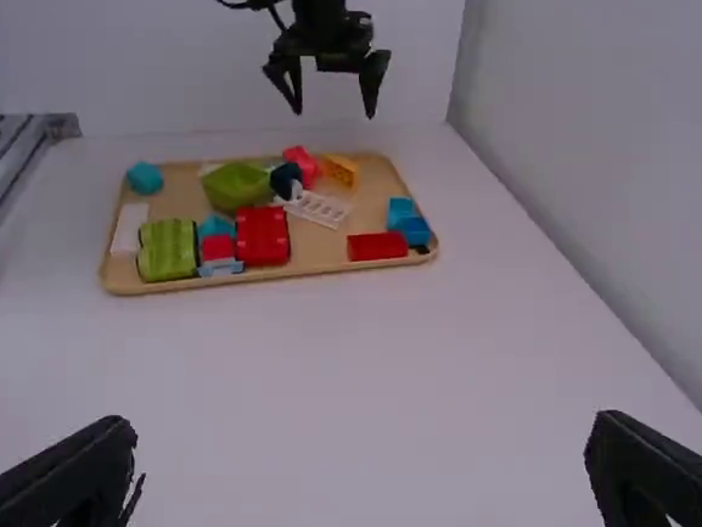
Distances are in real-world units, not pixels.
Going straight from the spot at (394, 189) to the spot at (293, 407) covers 372 millimetres.
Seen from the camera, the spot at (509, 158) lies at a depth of 724 millimetres.
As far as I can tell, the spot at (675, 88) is 436 millimetres from the camera.
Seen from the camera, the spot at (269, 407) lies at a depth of 396 millimetres.
